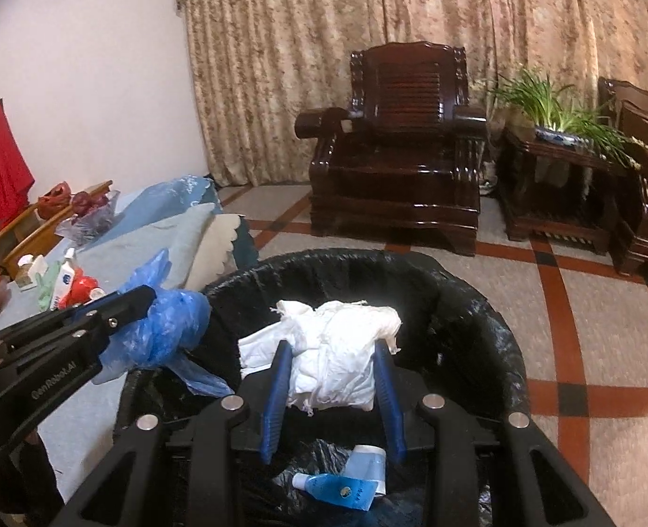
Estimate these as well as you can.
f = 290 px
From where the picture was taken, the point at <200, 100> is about 218.1 centimetres away.
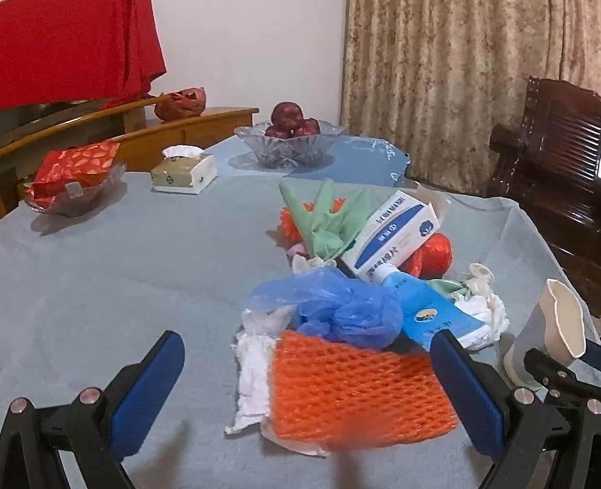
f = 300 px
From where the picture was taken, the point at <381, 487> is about 13.2 centimetres away.
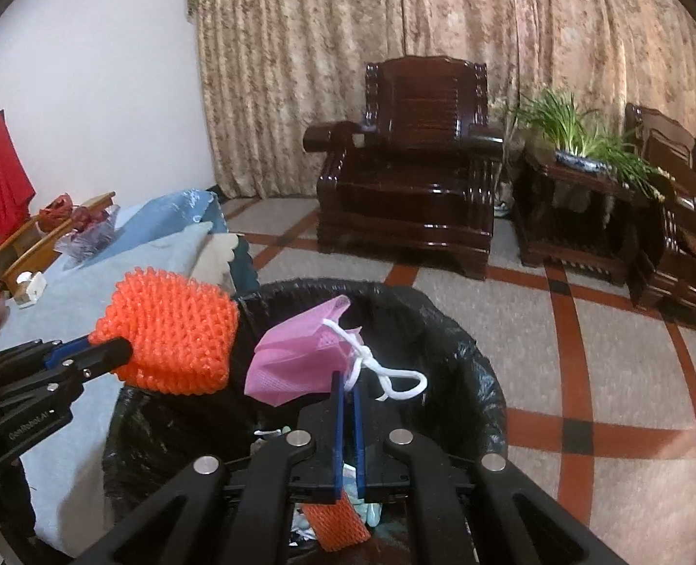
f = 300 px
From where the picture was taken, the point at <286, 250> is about 154.3 centimetres away.
